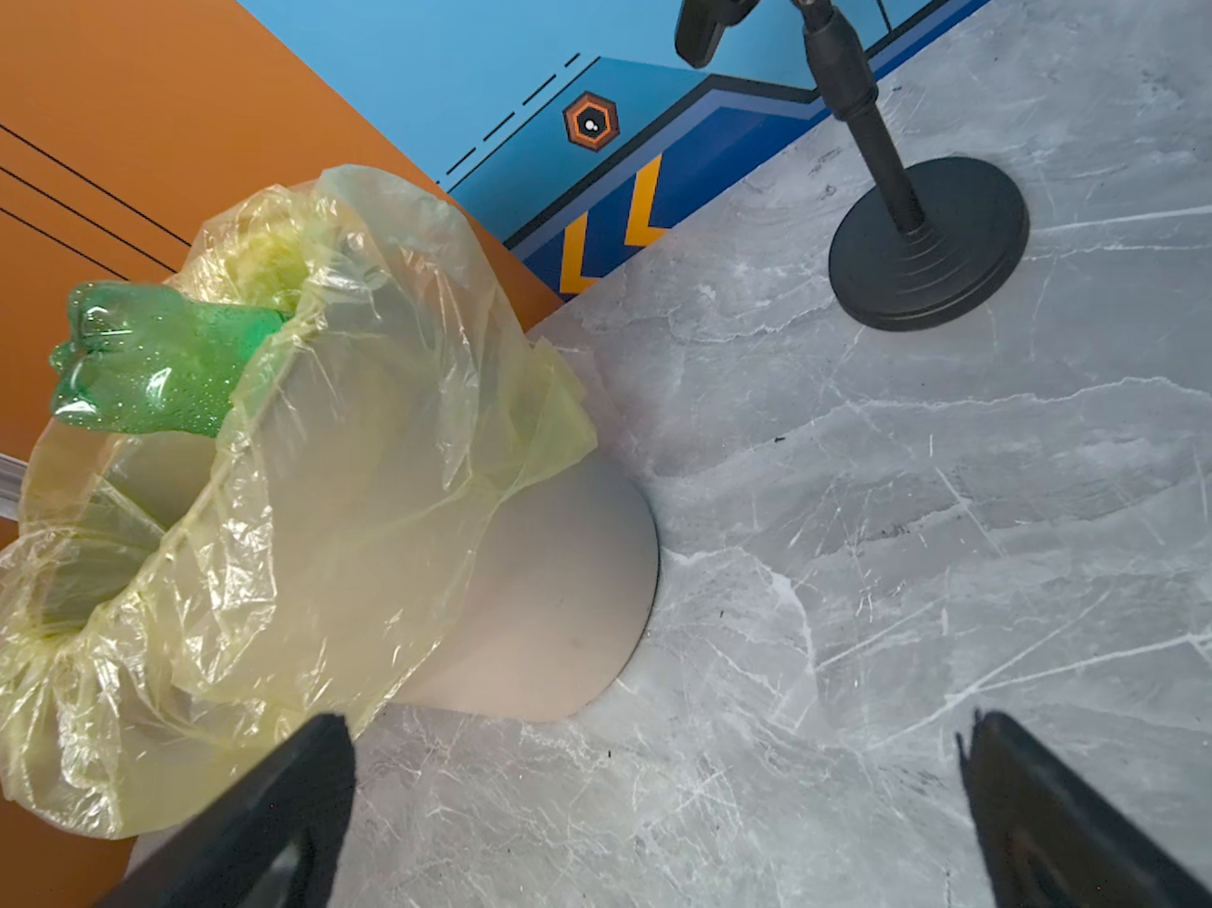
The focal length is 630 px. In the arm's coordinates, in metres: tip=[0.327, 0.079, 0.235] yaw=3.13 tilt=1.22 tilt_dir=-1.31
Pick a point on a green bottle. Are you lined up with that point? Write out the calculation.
Green bottle: pixel (154, 356)
Going straight down, the gripper lands at: (998, 840)
Offset right in the picture ≈ -0.250 m
Offset up in the picture ≈ 0.170 m
Picture right, in the arm's axes = (cos(yaw), sin(yaw)) = (cos(3.13), sin(3.13)) = (-1.000, 0.012)
Picture up, in the arm's axes = (-sin(yaw), cos(yaw)) = (-0.012, -1.000)
Move = offset right · picture right + offset up · picture up = -0.250 · (-1.000, 0.012) + 0.170 · (-0.012, -1.000) = (0.248, -0.173) m
Goal = tip + move = (0.327, 0.079) + (0.248, -0.173) = (0.575, -0.094) m
Distance to move = √(0.248² + (-0.173)²) = 0.302 m
Lined up (within 0.02 m)? 0.302 ≥ 0.02, so no
